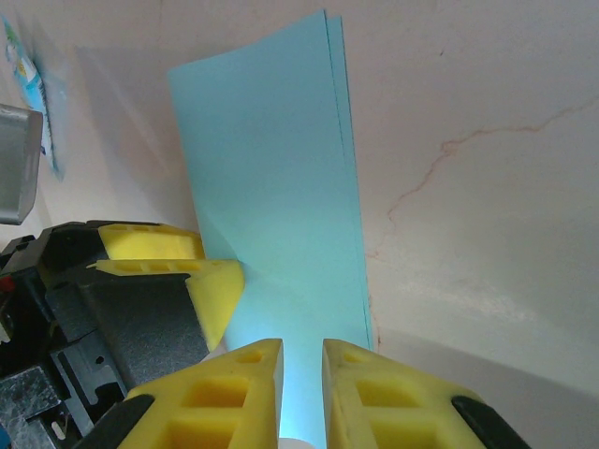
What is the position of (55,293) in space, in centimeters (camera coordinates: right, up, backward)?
(-8.4, -2.4, -12.7)

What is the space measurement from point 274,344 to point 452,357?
6.4cm

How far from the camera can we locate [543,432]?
101 mm

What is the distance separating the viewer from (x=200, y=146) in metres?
0.19

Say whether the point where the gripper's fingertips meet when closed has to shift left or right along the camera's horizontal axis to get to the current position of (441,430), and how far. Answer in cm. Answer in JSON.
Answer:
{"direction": "right", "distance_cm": 2.1}

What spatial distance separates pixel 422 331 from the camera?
0.12m

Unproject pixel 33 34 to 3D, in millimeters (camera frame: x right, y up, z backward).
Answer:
(-269, 194, -370)

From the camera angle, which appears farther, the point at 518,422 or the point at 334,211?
the point at 334,211

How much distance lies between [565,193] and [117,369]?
0.502 feet

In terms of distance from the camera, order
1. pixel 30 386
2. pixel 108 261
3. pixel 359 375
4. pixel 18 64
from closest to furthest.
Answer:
pixel 359 375
pixel 30 386
pixel 108 261
pixel 18 64

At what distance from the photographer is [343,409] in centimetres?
6.1

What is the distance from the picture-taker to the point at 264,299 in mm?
188

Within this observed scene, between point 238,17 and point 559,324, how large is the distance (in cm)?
14.8

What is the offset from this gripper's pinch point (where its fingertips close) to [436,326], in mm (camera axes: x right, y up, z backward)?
(43, 1, -23)

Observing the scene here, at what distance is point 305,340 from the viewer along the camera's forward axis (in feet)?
0.56

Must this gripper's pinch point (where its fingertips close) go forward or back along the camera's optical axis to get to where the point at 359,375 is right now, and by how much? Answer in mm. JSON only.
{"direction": "back", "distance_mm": 23}

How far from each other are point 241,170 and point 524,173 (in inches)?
4.61

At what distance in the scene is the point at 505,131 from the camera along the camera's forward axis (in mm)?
87

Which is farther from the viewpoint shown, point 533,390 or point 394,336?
point 394,336

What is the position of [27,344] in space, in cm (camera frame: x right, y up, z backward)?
(-10.2, -4.5, -13.8)

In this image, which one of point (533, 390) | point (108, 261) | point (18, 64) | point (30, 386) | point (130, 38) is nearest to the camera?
point (533, 390)

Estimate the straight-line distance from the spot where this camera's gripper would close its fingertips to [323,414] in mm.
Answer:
104

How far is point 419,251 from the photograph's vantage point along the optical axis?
11.4 centimetres

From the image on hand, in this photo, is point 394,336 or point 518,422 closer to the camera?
point 518,422

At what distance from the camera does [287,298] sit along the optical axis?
0.17 m

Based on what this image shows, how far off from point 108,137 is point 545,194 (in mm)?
302
